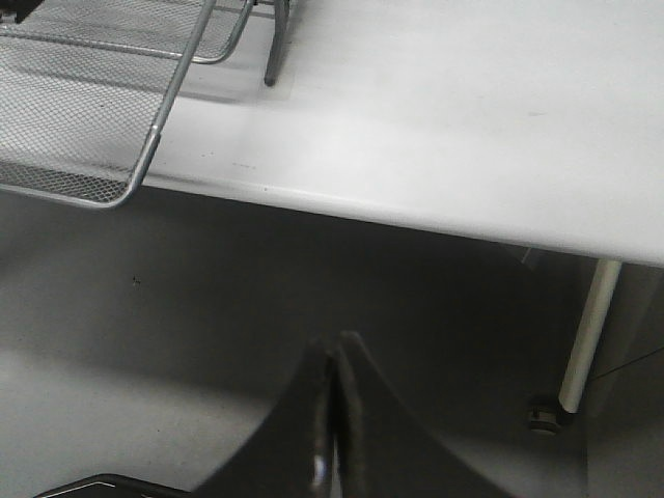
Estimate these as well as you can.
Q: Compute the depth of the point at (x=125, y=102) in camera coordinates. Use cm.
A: Depth: 46.6 centimeters.
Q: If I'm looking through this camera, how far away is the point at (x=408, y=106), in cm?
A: Maybe 46.6 centimeters.
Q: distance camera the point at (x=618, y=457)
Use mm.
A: Estimated at 802 millimeters.
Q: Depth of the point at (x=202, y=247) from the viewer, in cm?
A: 123.3 centimeters, roughly.
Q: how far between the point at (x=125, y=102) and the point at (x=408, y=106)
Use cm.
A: Just about 25.7 centimeters.
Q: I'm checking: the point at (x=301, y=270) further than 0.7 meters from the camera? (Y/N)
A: Y.
